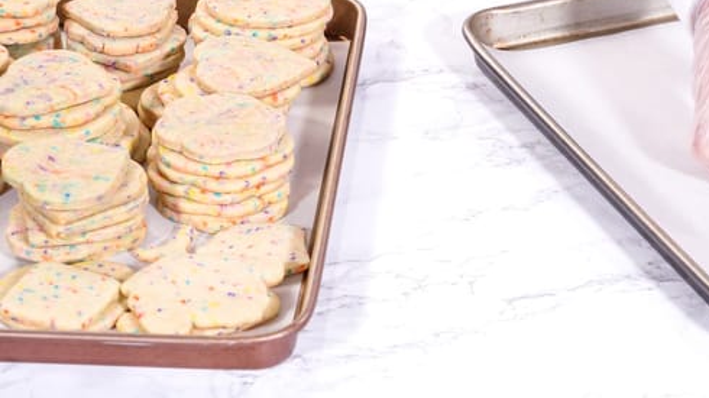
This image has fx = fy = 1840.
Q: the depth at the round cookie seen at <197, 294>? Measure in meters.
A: 1.024
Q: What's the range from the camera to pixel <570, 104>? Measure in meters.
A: 1.258
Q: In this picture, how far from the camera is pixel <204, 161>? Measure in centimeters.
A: 110.5
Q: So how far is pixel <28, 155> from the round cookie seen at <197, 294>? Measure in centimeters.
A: 14.9
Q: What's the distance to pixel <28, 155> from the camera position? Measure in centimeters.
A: 109.0
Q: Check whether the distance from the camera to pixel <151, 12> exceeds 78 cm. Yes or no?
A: Yes
